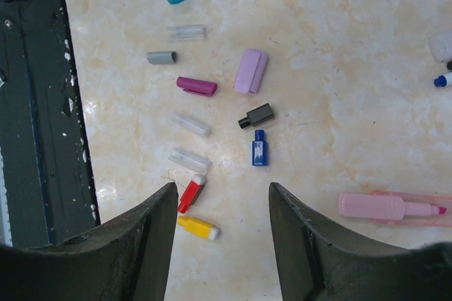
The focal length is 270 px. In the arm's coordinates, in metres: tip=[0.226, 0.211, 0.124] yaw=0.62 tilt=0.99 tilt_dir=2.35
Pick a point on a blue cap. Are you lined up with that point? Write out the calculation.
Blue cap: pixel (260, 152)
Going straight down, the gripper lands at: (252, 186)
Gap right in the image ≈ 0.009 m
Gap up in the image ≈ 0.032 m
Image right, in the arm's axes = (cos(yaw), sin(yaw)) = (cos(0.62), sin(0.62)) = (0.814, 0.581)
Image up, in the arm's axes = (-sin(yaw), cos(yaw)) = (-0.581, 0.814)
Move = gap right · image right + gap up · image up = 0.009 · (0.814, 0.581) + 0.032 · (-0.581, 0.814) = (-0.011, 0.031) m
New position = tip + move = (0.226, 0.211) + (-0.011, 0.031) = (0.215, 0.242) m
Length of the move = √((-0.011)² + 0.031²) = 0.033 m
Lined up (within 0.02 m)? 0.033 ≥ 0.02, so no
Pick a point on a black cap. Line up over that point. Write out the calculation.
Black cap: pixel (256, 116)
Going straight down, the gripper lands at: (252, 186)
Gap right in the image ≈ 0.006 m
Gap up in the image ≈ 0.063 m
Image right, in the arm's axes = (cos(yaw), sin(yaw)) = (cos(0.62), sin(0.62)) = (0.814, 0.581)
Image up, in the arm's axes = (-sin(yaw), cos(yaw)) = (-0.581, 0.814)
Move = gap right · image right + gap up · image up = 0.006 · (0.814, 0.581) + 0.063 · (-0.581, 0.814) = (-0.032, 0.055) m
New position = tip + move = (0.226, 0.211) + (-0.032, 0.055) = (0.194, 0.266) m
Length of the move = √((-0.032)² + 0.055²) = 0.064 m
Lined up to begin with (within 0.02 m)? 0.064 ≥ 0.02, so no
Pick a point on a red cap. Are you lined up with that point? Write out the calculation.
Red cap: pixel (189, 192)
Going straight down, the gripper lands at: (252, 186)
Gap right in the image ≈ -0.058 m
Gap up in the image ≈ -0.008 m
Image right, in the arm's axes = (cos(yaw), sin(yaw)) = (cos(0.62), sin(0.62)) = (0.814, 0.581)
Image up, in the arm's axes = (-sin(yaw), cos(yaw)) = (-0.581, 0.814)
Move = gap right · image right + gap up · image up = -0.058 · (0.814, 0.581) + (-0.008) · (-0.581, 0.814) = (-0.043, -0.040) m
New position = tip + move = (0.226, 0.211) + (-0.043, -0.040) = (0.183, 0.171) m
Length of the move = √((-0.043)² + (-0.040)²) = 0.059 m
Lined up (within 0.02 m)? 0.059 ≥ 0.02, so no
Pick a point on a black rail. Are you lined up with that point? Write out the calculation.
Black rail: pixel (33, 125)
Going straight down, the gripper lands at: (252, 186)
Gap right in the image ≈ -0.264 m
Gap up in the image ≈ 0.069 m
Image right, in the arm's axes = (cos(yaw), sin(yaw)) = (cos(0.62), sin(0.62)) = (0.814, 0.581)
Image up, in the arm's axes = (-sin(yaw), cos(yaw)) = (-0.581, 0.814)
Move = gap right · image right + gap up · image up = -0.264 · (0.814, 0.581) + 0.069 · (-0.581, 0.814) = (-0.255, -0.097) m
New position = tip + move = (0.226, 0.211) + (-0.255, -0.097) = (-0.029, 0.114) m
Length of the move = √((-0.255)² + (-0.097)²) = 0.273 m
Lined up (within 0.02 m)? 0.273 ≥ 0.02, so no
